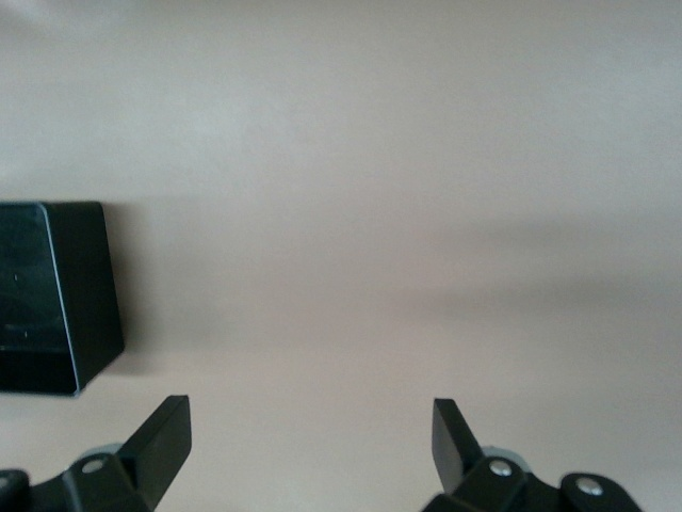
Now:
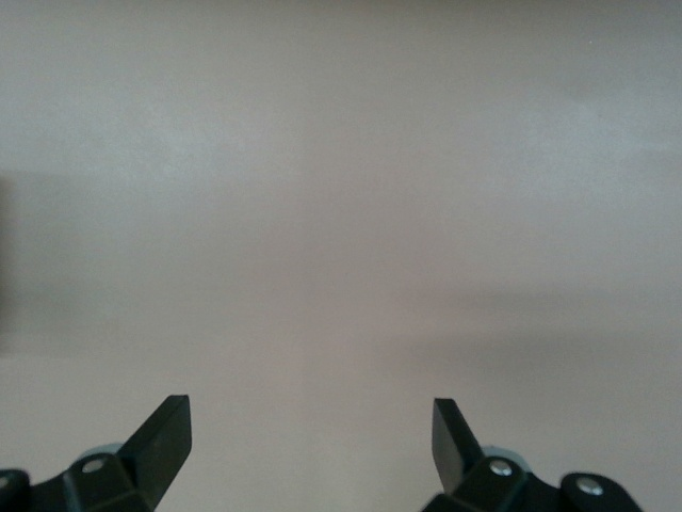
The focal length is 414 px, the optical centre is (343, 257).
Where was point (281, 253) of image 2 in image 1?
[424, 264]
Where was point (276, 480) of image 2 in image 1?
[427, 493]
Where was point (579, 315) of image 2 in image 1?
out of view
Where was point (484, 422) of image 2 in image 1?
[663, 435]
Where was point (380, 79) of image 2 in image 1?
[531, 56]
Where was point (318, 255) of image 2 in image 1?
[464, 263]
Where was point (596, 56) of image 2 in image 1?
out of view
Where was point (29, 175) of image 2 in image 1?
[160, 204]
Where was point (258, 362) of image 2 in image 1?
[404, 378]
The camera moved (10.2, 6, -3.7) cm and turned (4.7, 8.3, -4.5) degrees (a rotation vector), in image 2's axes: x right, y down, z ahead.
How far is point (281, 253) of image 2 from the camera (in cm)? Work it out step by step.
Same point in image 1: (424, 264)
Lens distortion: small
Corrected for the turn = (424, 264) rotated by (-4.7, -8.3, 4.5) degrees = (361, 302)
Disparity in x = 361 − 281 = 80 px
Pixels from centre = 361 − 343 = 18 px
Depth = (focal length × move right − pixels from centre × move ahead) / disparity = (414 × 10.2 − 18 × (-3.7)) / 80 = (4222.8 − (-66.6)) / 80 = 4289.4 / 80 = 53.6 cm
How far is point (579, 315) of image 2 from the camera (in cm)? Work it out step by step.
Same point in image 1: out of view, so can't triangulate
Estimated depth ≈ 55.1 cm
